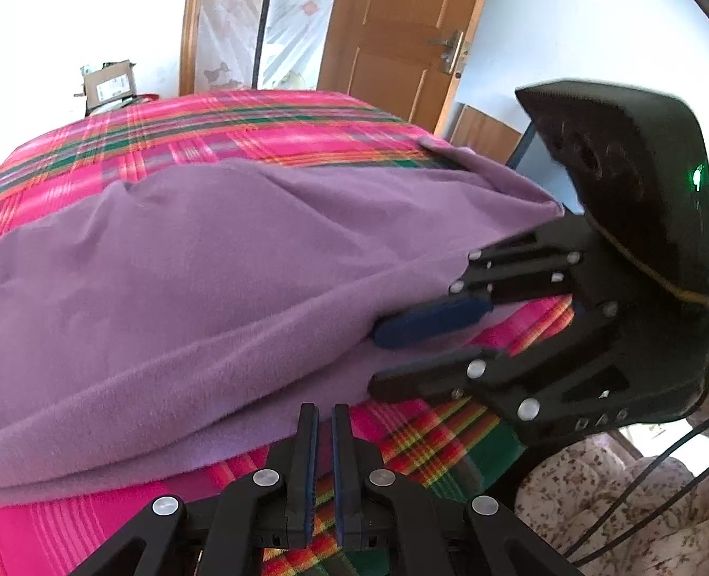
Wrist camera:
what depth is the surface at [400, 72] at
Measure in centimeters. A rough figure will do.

125

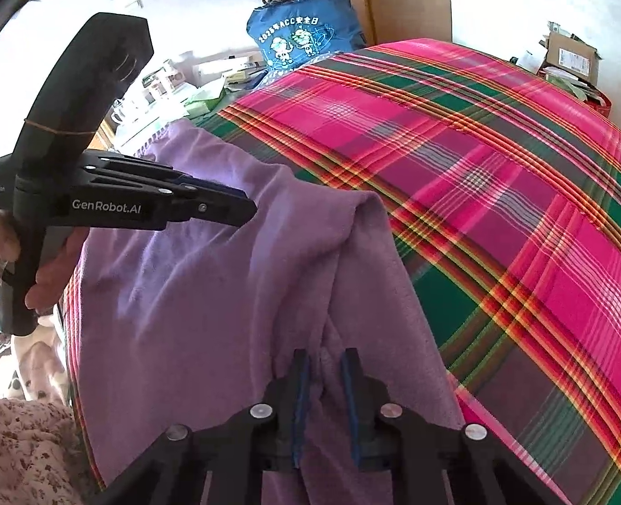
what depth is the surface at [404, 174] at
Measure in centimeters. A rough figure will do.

19

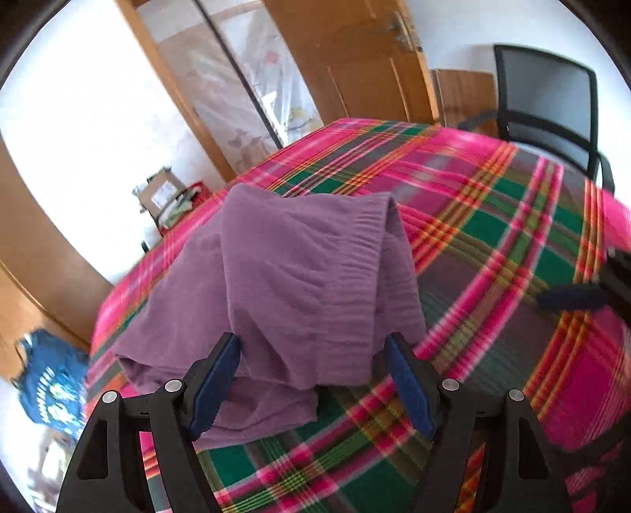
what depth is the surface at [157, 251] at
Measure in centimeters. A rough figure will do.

43

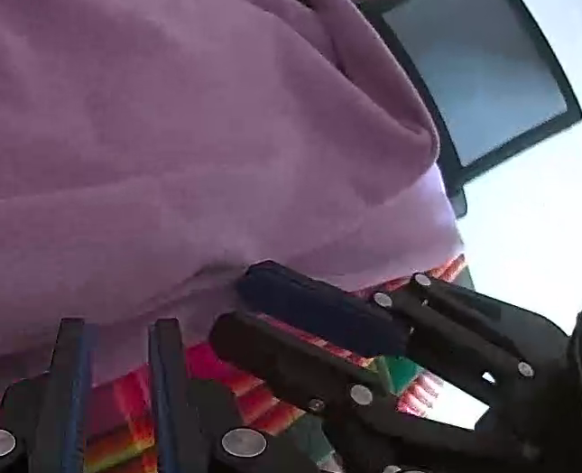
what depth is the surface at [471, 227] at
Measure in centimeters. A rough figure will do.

120

